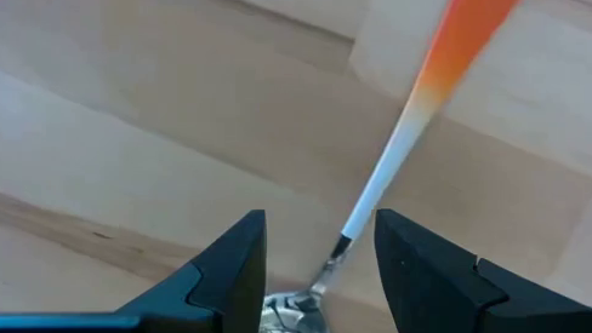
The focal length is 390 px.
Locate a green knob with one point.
I don't see any green knob in this image.
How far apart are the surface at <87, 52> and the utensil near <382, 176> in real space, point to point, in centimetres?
11.5 cm
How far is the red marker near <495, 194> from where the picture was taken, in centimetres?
I can't find the red marker in this picture.
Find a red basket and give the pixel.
I don't see the red basket anywhere in the frame.
